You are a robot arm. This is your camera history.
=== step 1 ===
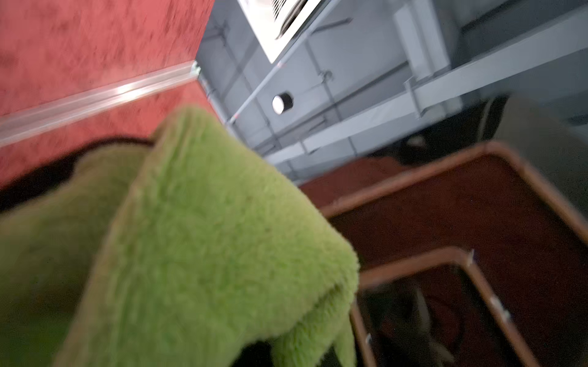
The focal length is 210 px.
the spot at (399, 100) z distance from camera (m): 1.68
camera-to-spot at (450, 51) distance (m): 1.42
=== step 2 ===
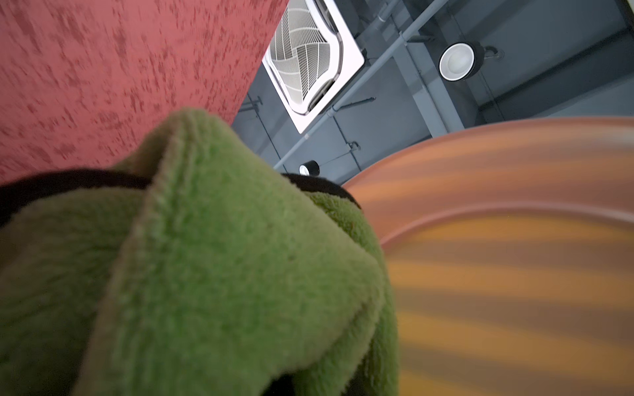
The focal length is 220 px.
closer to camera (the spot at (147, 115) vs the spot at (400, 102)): spot at (147, 115)
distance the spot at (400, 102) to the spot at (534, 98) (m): 0.98
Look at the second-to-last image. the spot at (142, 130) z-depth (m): 0.62
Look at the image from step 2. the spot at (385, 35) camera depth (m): 1.68
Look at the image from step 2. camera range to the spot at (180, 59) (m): 0.38
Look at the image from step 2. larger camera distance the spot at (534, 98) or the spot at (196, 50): spot at (534, 98)
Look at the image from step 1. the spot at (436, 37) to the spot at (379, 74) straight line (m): 0.78
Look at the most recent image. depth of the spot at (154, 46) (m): 0.33
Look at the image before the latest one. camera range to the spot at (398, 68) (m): 2.01
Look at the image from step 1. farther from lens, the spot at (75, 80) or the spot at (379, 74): spot at (379, 74)
